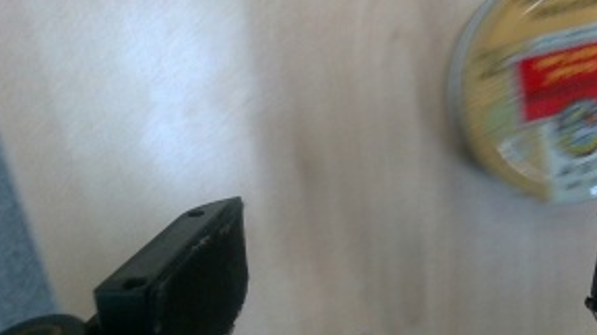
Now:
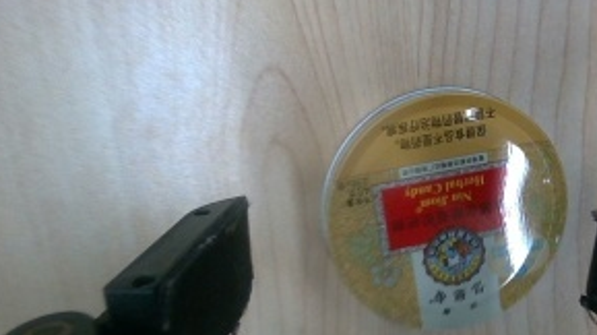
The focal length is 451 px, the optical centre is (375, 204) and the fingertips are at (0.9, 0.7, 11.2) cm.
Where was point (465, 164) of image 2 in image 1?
out of view
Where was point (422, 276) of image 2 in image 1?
[552, 148]
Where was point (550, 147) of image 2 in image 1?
out of view
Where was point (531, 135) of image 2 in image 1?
out of view
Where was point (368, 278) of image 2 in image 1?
[503, 150]
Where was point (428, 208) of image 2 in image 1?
[561, 78]
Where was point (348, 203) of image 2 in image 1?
[482, 76]
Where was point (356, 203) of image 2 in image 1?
[491, 75]
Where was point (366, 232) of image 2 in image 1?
[501, 104]
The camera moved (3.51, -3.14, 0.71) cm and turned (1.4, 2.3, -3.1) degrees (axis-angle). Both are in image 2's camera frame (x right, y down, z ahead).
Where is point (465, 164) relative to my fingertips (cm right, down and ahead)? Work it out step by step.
Match in image 1: out of view, so can't triangulate
Estimated depth ≈ 12.2 cm
Right of the camera = (x − centre x) × depth / focal length = (465 − 375) × 12.2 / 451 = 2.4 cm
Down from the camera = (y − centre y) × depth / focal length = (164 − 204) × 12.2 / 451 = -1.1 cm
Offset = (right, down, depth) − fingertips = (2.4, -1.1, 12.2) − (0.9, 0.7, 11.2) = (1.5, -1.8, 1.0) cm
Between the fingers? maybe
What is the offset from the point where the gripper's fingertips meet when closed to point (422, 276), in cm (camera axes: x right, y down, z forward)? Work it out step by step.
Match in image 1: (552, 148)
Lens distortion: small
Without the rotation = (552, 148) rotated by (-1.4, -2.3, 3.1) degrees = (533, 169)
Parallax in x = 533 − 422 = 111 px
Pixels from centre = 533 − 375 = 158 px
Depth = (focal length × move right − pixels from centre × move ahead) / parallax = (451 × 3.51 − 158 × 0.71) / 111 = (1583.01 − 112.18) / 111 = 1470.83 / 111 = 13.3 cm
Right of the camera = (x − centre x) × depth / focal length = (422 − 375) × 13.3 / 451 = 1.4 cm
Down from the camera = (y − centre y) × depth / focal length = (276 − 204) × 13.3 / 451 = 2.1 cm
Offset = (right, down, depth) − fingertips = (1.4, 2.1, 13.3) − (0.9, 0.7, 11.2) = (0.5, 1.4, 2.1) cm
Between the fingers? no
